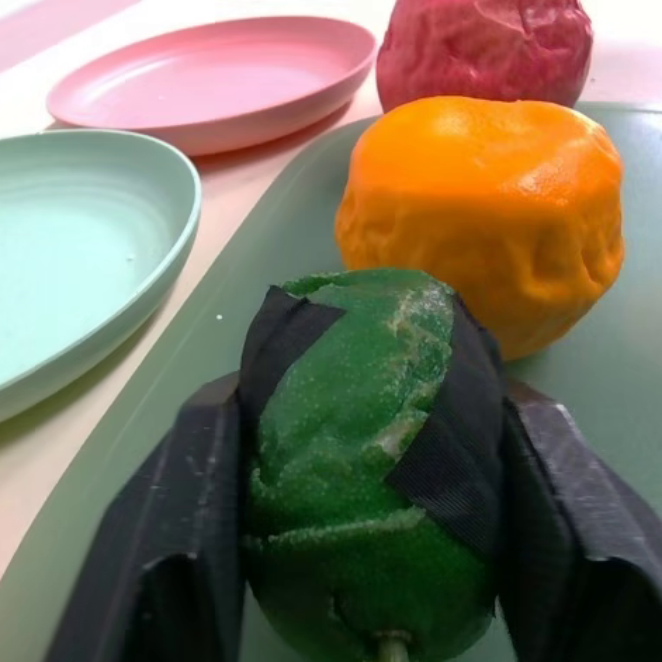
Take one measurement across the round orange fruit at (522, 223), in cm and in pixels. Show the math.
Physical size ~ 6.7 cm
Opposite edges: (364, 133), (615, 277)
Size in the image = sqrt((615 - 364)**2 + (277 - 133)**2) = 289 px
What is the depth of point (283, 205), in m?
0.226
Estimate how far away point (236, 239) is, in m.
0.212
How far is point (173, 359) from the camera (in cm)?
16.7
